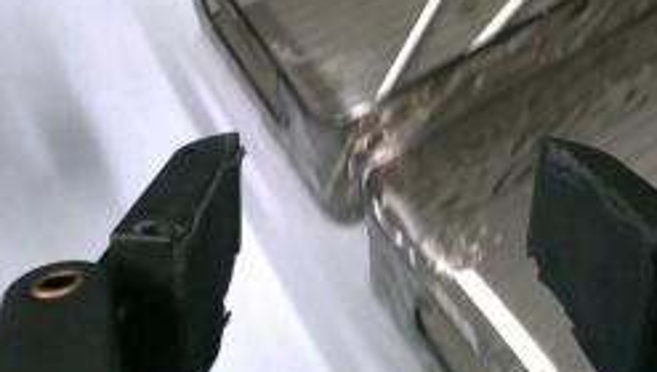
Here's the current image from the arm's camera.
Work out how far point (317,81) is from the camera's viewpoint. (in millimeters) around 292 millimeters
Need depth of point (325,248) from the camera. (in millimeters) around 245 millimeters
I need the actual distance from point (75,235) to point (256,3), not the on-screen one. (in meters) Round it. around 0.16 meters
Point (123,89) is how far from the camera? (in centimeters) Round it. around 30 centimeters
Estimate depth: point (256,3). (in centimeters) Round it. around 33 centimeters
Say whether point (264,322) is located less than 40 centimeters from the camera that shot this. yes
